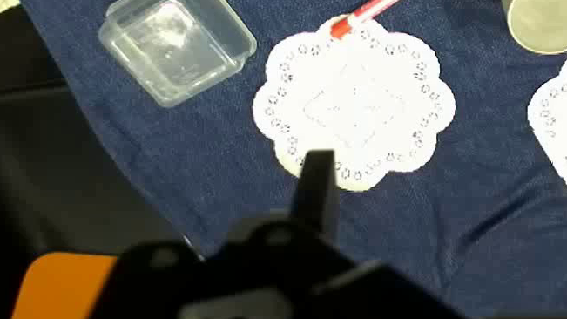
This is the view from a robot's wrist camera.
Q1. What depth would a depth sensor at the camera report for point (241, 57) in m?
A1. Point (241, 57) sits about 0.724 metres away.

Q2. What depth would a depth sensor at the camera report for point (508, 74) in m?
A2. Point (508, 74) sits about 0.759 metres away.

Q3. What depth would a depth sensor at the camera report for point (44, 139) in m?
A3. Point (44, 139) sits about 1.174 metres away.

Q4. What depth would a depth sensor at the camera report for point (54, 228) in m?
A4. Point (54, 228) sits about 1.298 metres away.

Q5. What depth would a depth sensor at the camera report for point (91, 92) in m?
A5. Point (91, 92) sits about 0.826 metres away.

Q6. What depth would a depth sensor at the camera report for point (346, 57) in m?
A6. Point (346, 57) sits about 0.755 metres away.

